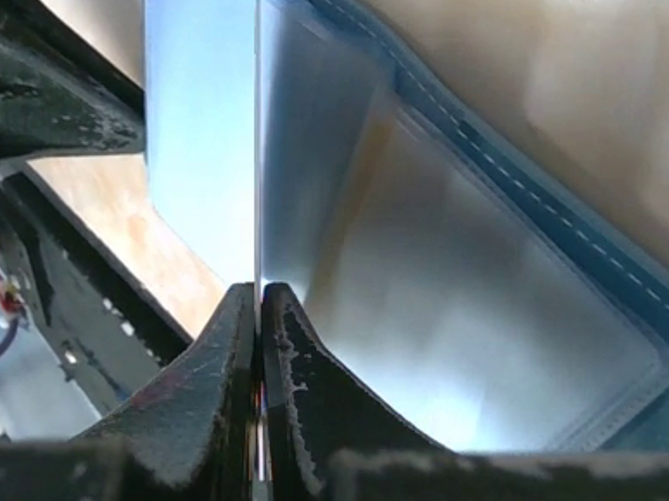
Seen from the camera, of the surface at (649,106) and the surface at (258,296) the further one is the surface at (258,296).
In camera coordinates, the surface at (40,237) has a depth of 15.7 in.
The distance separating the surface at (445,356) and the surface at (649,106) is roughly 2.6 in.
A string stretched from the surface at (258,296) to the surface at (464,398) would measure 1.9 in.
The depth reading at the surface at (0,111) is 7.5 in.
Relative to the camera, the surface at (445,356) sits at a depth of 6.0 in.
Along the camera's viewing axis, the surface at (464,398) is 6.0 in out.
